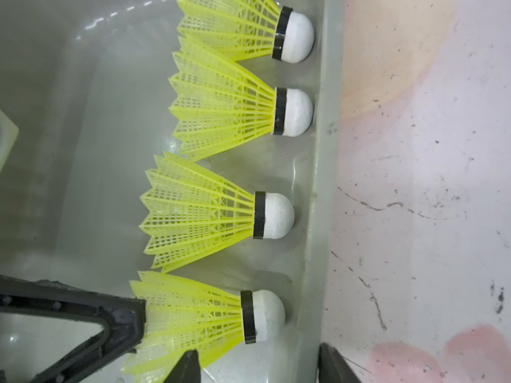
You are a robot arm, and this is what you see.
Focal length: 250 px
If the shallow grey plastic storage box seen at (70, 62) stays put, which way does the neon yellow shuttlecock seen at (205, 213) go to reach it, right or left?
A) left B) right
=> A)
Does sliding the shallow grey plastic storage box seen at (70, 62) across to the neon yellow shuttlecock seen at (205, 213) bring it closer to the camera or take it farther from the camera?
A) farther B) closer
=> B)
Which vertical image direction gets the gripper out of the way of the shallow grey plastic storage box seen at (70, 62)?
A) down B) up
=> A)
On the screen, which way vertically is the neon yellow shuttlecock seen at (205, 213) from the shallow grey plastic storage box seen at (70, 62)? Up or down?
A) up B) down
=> B)
